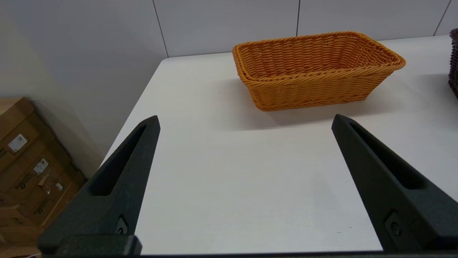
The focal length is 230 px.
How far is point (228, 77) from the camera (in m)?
0.588
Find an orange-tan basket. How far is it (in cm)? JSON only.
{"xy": [333, 79], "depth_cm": 39.1}
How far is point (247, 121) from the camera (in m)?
0.449
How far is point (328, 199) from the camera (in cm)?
31.1
